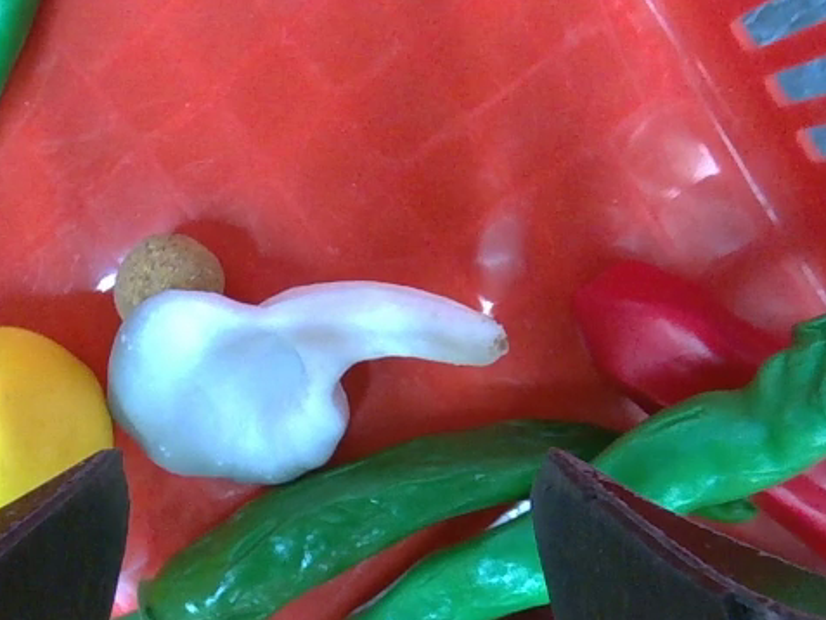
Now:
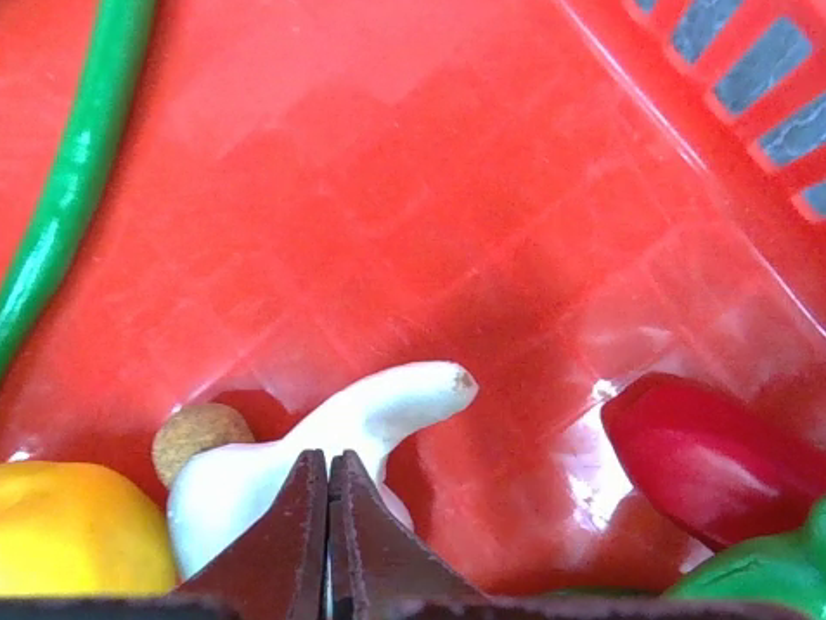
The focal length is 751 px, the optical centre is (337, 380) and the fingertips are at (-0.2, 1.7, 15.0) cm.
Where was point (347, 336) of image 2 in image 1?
[307, 200]
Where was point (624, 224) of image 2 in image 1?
[597, 95]
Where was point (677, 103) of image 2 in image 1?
out of view
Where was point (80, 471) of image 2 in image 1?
[3, 338]
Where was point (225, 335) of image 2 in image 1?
[175, 194]
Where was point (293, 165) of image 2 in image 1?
[252, 8]
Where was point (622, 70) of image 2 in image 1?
out of view
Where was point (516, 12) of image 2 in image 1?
out of view
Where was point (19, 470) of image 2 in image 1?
out of view
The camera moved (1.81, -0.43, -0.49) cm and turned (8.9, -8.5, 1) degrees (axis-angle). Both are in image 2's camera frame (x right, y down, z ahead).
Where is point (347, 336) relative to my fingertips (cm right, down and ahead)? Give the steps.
Match in image 1: (307, 200)
Lens distortion: small
Corrected for the turn = (307, 200) rotated by (-8.9, 8.5, -1) degrees = (416, 319)
Disparity in x = 416 - 347 = 69 px
Pixels from centre = 416 - 337 = 79 px
Depth = (focal length * move right - pixels from centre * move ahead) / disparity = (751 * 1.81 - 79 * (-0.49)) / 69 = (1359.31 - (-38.71)) / 69 = 1398.02 / 69 = 20.3 cm
Right of the camera = (x - centre x) * depth / focal length = (347 - 337) * 20.3 / 751 = 0.3 cm
Down from the camera = (y - centre y) * depth / focal length = (336 - 380) * 20.3 / 751 = -1.2 cm
From the fingertips = (right, down, depth) - fingertips = (0.3, -1.2, 20.3) - (-0.2, 1.7, 15.0) = (0.5, -2.9, 5.3) cm
Between the fingers? no
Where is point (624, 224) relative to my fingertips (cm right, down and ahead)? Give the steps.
Match in image 1: (597, 95)
Lens distortion: small
Corrected for the turn = (597, 95) rotated by (-8.9, 8.5, -1) degrees = (709, 203)
Disparity in x = 709 - 624 = 85 px
Pixels from centre = 709 - 337 = 372 px
Depth = (focal length * move right - pixels from centre * move ahead) / disparity = (751 * 1.81 - 372 * (-0.49)) / 85 = (1359.31 - (-182.28)) / 85 = 1541.59 / 85 = 18.1 cm
Right of the camera = (x - centre x) * depth / focal length = (624 - 337) * 18.1 / 751 = 6.9 cm
Down from the camera = (y - centre y) * depth / focal length = (224 - 380) * 18.1 / 751 = -3.8 cm
From the fingertips = (right, down, depth) - fingertips = (6.9, -3.8, 18.1) - (-0.2, 1.7, 15.0) = (7.1, -5.5, 3.1) cm
Between the fingers? no
